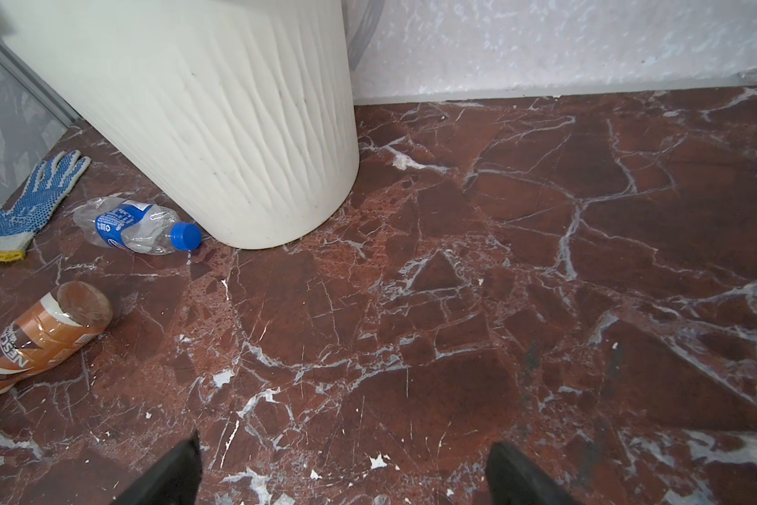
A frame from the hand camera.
range to the bin at <220, 120> from gripper tips - 211 mm
